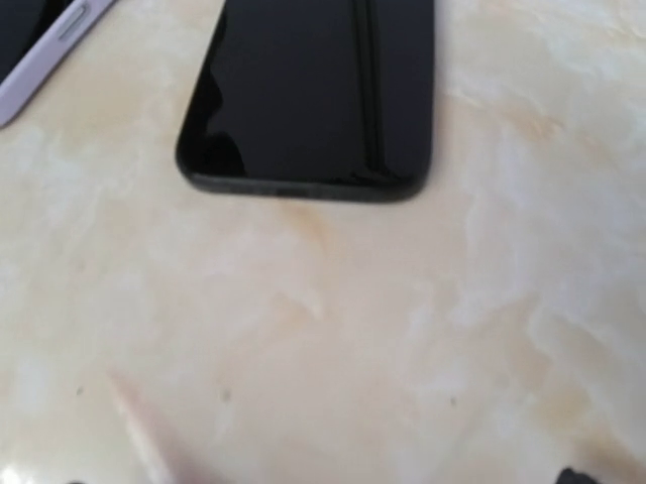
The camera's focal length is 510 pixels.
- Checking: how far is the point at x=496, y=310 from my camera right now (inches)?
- Approximately 4.7 in
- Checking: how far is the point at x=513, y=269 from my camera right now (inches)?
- Approximately 4.9 in
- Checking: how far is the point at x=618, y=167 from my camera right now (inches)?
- Approximately 5.2 in
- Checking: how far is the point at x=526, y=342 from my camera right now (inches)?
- Approximately 4.6 in
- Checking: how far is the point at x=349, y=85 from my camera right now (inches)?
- Approximately 5.7 in
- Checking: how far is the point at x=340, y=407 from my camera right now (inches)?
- Approximately 4.5 in
